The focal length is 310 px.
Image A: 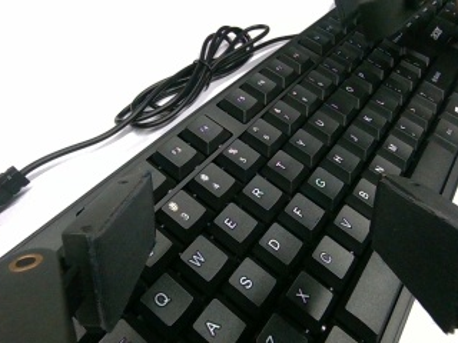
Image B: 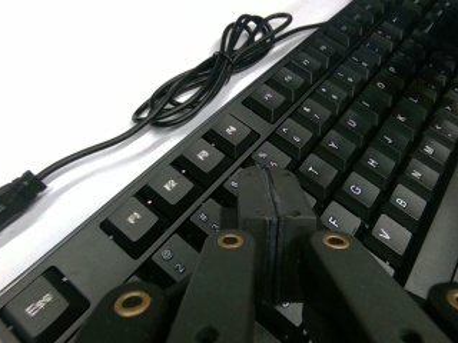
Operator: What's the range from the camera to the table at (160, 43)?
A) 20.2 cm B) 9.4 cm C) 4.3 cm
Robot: A
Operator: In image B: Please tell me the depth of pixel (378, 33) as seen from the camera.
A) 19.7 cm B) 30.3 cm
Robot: A
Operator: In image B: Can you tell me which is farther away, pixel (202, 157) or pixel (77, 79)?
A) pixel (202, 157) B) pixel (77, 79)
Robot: B
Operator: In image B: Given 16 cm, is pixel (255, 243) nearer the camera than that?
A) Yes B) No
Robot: A
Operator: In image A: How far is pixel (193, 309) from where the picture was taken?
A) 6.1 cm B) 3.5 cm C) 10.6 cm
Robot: C
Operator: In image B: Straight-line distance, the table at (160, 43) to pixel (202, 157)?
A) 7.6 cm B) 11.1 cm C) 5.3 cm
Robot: B
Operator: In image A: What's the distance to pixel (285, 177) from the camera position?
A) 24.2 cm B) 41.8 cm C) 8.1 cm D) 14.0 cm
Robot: D
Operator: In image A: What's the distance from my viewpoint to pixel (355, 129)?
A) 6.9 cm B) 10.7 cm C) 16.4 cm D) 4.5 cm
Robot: C
